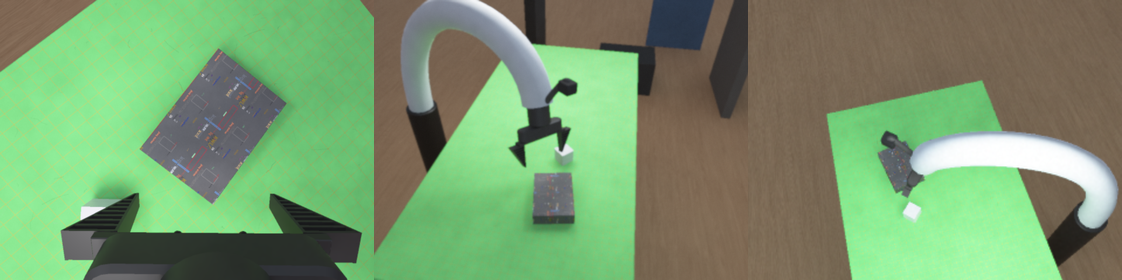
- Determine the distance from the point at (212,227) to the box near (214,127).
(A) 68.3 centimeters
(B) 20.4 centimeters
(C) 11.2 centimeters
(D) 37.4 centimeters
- (C) 11.2 centimeters
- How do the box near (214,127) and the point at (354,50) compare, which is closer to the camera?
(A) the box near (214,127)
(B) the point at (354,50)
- (A) the box near (214,127)
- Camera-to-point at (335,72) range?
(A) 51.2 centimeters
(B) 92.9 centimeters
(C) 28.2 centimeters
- (C) 28.2 centimeters
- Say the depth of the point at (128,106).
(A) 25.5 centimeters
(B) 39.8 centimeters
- (A) 25.5 centimeters
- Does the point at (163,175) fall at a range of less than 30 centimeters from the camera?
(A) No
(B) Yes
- (B) Yes
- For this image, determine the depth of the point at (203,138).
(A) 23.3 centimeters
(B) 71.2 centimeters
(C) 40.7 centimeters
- (A) 23.3 centimeters
